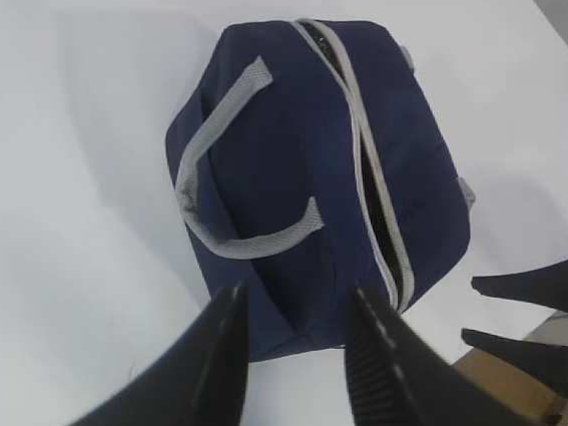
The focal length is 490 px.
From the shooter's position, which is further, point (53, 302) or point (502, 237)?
point (502, 237)

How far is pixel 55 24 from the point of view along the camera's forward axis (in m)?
0.525

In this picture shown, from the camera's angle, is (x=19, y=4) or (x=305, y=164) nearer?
(x=305, y=164)

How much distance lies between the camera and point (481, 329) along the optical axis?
22.25 inches

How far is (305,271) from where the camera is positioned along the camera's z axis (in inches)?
12.82

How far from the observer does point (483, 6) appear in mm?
754

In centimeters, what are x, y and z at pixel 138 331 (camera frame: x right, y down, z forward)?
(-13.1, 10.6, 45.5)

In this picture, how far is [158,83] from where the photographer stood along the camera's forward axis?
1.771ft

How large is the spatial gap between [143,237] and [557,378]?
0.360 metres

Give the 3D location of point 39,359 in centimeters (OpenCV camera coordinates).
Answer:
(-20.4, 12.2, 42.5)

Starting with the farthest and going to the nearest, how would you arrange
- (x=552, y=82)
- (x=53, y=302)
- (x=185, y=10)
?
(x=552, y=82), (x=185, y=10), (x=53, y=302)

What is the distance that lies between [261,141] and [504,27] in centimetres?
59.8

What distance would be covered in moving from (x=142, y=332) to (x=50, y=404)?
0.088 m

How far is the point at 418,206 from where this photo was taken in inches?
13.37

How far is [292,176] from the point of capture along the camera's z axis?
12.51 inches

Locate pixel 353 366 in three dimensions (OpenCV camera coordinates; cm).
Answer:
(1.5, 3.4, 11.1)

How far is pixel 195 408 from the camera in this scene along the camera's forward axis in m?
0.071

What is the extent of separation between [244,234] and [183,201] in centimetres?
6.1

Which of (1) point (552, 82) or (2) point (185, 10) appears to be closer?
(2) point (185, 10)

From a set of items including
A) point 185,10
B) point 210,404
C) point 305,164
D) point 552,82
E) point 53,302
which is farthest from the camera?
point 552,82

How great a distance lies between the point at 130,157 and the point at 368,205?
28.4 cm

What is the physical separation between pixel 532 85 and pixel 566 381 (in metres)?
0.537

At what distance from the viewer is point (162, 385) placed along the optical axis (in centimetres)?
7.7
